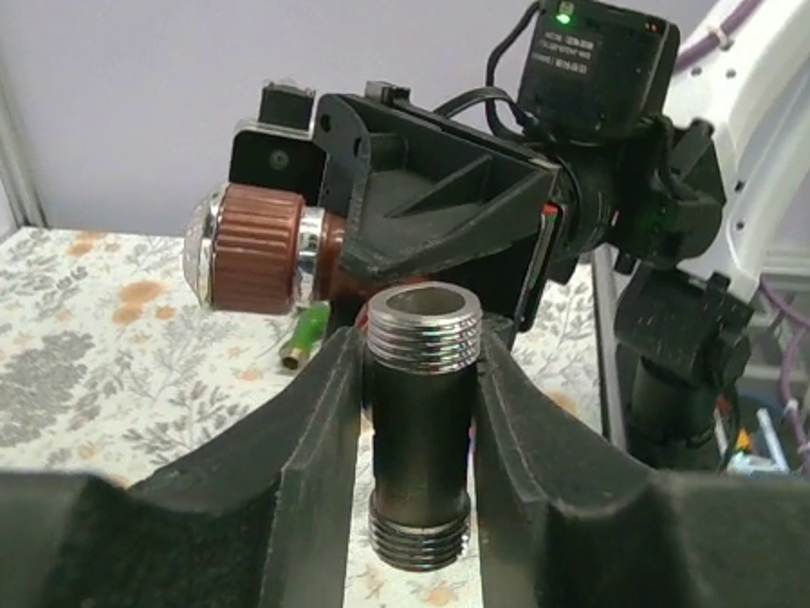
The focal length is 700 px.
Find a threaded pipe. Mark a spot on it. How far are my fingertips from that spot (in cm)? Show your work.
Where the fingertips would meet: at (414, 344), depth: about 14.9 cm
Threaded pipe: at (424, 412), depth: about 11.8 cm
Ahead = object depth - fingertip depth = 11.8 - 14.9 = -3.1 cm
Right of the fingertips: about 0.3 cm
Down from the fingertips: about 0.8 cm
Distance = sqrt(ahead^2 + right^2 + down^2) = sqrt((-3.1)^2 + 0.3^2 + 0.8^2) = 3.2 cm
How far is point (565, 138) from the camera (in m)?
0.309
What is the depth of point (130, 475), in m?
0.527
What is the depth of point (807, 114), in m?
0.456
